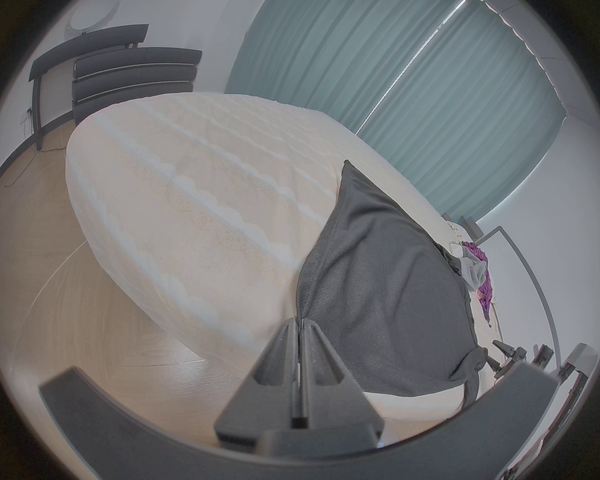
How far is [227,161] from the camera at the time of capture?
0.177 meters

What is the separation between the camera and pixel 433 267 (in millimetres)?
301

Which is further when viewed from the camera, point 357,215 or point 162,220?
point 357,215

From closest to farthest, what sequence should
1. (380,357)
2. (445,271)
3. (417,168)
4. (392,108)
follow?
(380,357)
(445,271)
(392,108)
(417,168)

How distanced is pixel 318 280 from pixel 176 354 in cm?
48.9

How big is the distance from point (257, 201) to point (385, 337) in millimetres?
192

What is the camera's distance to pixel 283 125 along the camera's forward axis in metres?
0.366

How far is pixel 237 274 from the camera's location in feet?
0.384

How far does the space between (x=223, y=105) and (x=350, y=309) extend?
1.505ft

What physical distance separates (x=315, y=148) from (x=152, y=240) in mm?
372

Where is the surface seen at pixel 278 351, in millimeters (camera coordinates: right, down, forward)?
(-9, 49, 62)

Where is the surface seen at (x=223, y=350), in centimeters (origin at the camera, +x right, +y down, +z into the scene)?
(-6.0, 8.7, 10.5)

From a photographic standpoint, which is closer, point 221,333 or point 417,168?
point 221,333

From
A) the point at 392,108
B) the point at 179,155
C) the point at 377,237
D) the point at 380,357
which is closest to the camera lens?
the point at 380,357

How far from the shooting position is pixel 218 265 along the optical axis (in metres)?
0.114

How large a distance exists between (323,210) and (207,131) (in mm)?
215

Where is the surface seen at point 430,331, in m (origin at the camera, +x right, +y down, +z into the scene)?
(0.192, 0.134, 0.175)

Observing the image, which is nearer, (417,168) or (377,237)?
(377,237)

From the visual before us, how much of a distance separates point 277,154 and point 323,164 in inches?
4.37

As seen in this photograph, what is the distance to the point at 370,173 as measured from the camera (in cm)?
47.9

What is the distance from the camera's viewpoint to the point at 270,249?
0.463 ft

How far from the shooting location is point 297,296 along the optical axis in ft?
0.397

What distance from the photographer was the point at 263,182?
0.186 m
